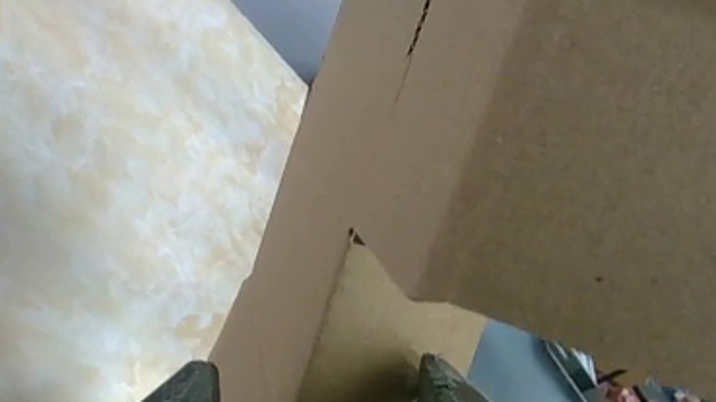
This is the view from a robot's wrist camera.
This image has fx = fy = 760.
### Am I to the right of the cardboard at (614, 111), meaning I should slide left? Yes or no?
No.

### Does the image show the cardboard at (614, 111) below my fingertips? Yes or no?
No.

